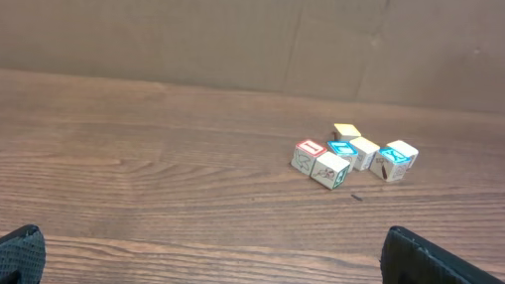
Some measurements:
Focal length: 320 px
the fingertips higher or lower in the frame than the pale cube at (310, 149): Lower.
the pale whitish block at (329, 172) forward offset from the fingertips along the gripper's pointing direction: 249 mm.
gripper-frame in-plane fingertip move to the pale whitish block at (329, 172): 143 mm to the right, 140 mm down.
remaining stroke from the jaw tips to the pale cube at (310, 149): 283 mm.
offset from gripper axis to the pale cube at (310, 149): 127 mm to the right, 128 mm down.
